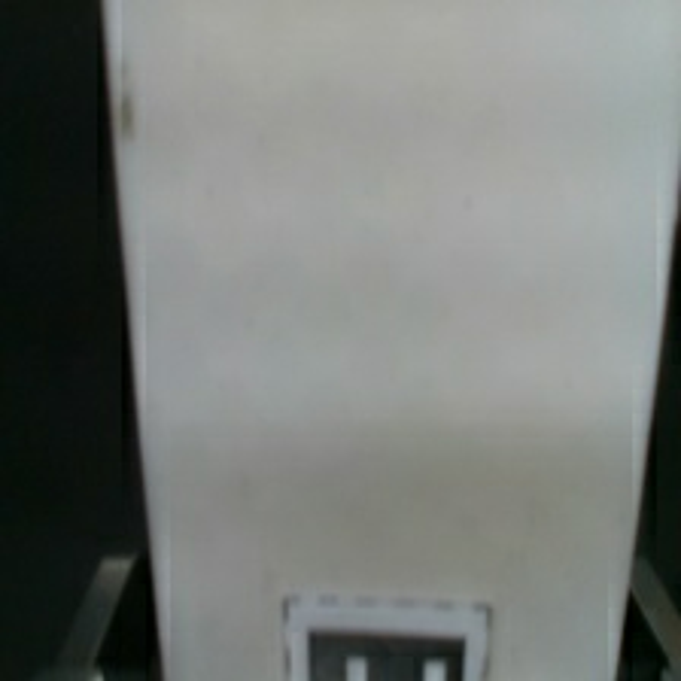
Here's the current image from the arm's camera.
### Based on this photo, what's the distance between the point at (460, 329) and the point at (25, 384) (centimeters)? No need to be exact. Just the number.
24

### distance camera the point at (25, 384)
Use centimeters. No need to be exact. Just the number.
23

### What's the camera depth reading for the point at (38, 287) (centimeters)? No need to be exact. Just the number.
23

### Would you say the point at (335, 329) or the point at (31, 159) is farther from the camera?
point at (31, 159)

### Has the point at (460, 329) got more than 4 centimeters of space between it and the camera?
Yes.

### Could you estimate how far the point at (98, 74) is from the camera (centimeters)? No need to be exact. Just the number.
22

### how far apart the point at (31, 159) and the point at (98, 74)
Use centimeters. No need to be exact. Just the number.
4

